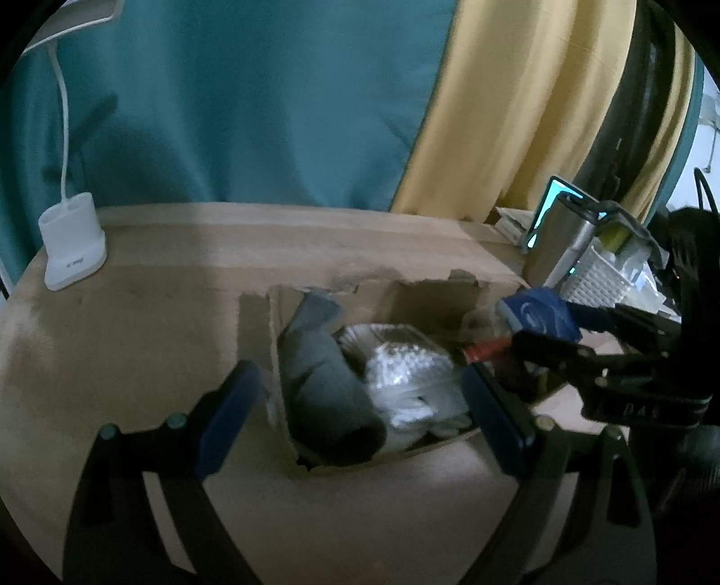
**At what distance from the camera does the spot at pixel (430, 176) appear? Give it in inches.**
17.1

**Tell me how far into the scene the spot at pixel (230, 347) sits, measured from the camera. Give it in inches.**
8.4

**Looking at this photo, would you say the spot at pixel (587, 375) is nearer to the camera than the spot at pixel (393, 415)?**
Yes

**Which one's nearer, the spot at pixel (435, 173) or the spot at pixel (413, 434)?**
spot at pixel (413, 434)

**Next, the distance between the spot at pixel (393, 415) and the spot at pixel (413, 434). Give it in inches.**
0.9

